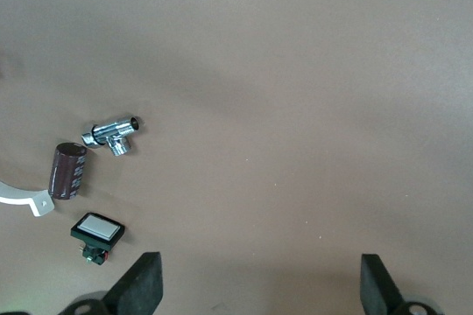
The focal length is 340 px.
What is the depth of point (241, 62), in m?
0.345
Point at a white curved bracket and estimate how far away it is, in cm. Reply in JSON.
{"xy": [38, 199], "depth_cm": 40.0}
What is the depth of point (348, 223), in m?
0.394
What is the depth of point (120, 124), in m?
0.359
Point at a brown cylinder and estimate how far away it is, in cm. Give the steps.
Location: (67, 164)
Edges: (62, 199), (72, 143)
Size in the image = sqrt((72 - 62)^2 + (199 - 143)^2) = 57 px
Real size: about 6.5 cm
Distance from the camera = focal length * real size / size in the image = 340 * 6.5 / 57 = 38.8 cm
